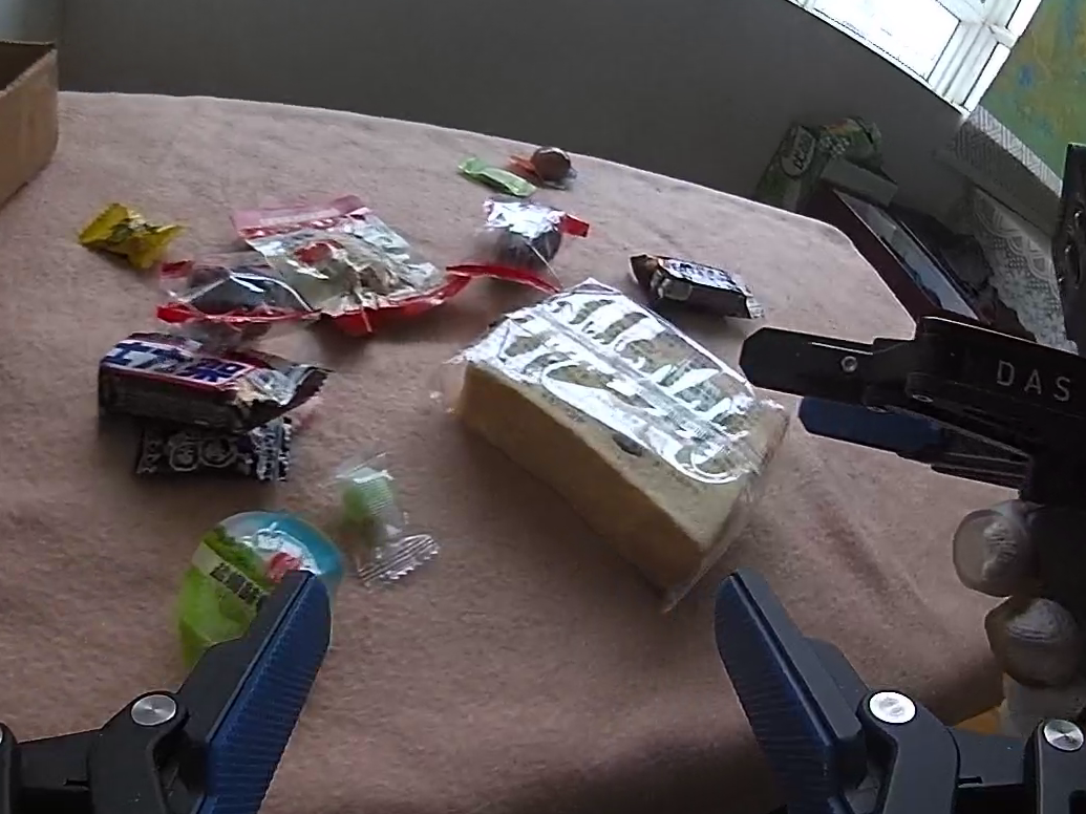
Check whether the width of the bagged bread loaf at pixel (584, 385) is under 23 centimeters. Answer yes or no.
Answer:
Yes
